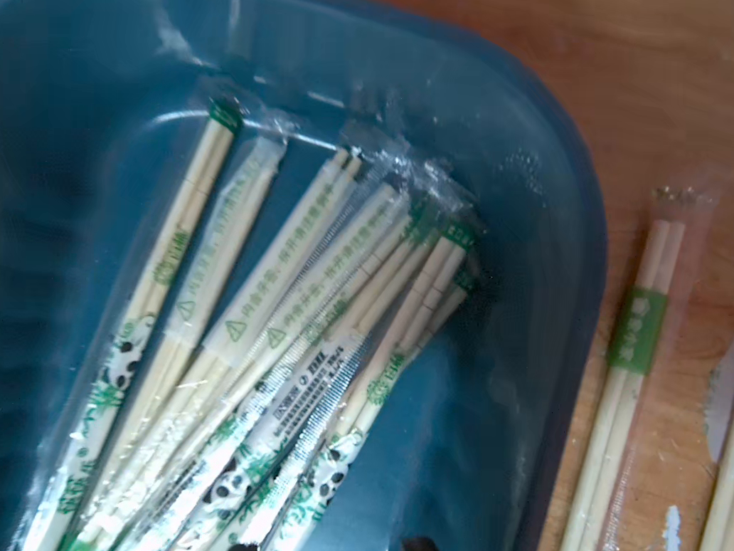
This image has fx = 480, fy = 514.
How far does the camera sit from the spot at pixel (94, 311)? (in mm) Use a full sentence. In camera coordinates, the spot at pixel (94, 311) has a depth of 185 mm.
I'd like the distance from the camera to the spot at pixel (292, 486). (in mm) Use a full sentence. From where the picture was taken, the spot at pixel (292, 486) is about 181 mm away.
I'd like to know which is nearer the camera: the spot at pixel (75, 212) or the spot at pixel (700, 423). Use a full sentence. Comparing how far the spot at pixel (75, 212) and the spot at pixel (700, 423) are from the camera, the nearer is the spot at pixel (75, 212).
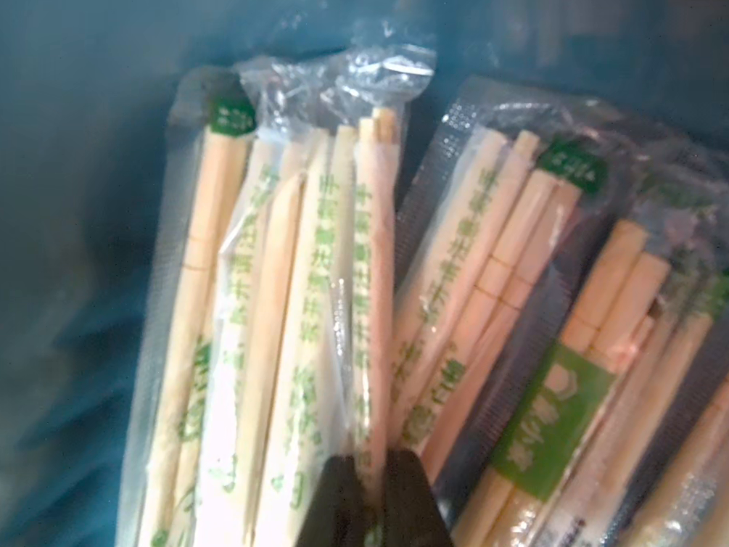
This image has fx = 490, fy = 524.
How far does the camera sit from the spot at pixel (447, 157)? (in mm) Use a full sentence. In camera coordinates, the spot at pixel (447, 157) has a depth of 89 mm.
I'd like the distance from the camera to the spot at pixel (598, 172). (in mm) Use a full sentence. From where the picture was taken, the spot at pixel (598, 172) is about 85 mm away.
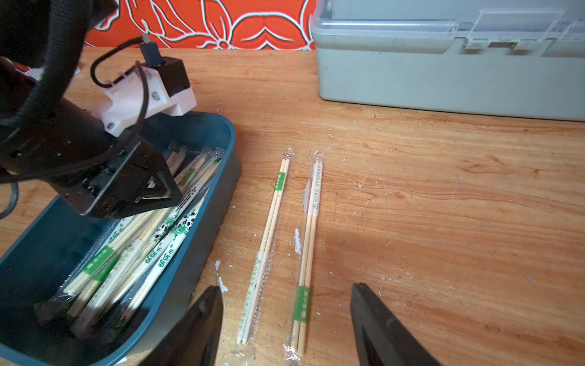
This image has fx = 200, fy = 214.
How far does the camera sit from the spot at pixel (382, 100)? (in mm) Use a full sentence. In camera coordinates, the spot at pixel (382, 100) has a depth of 320 mm.
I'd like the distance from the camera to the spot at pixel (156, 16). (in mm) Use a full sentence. From where the picture was taken, the spot at pixel (156, 16) is about 519 mm away.
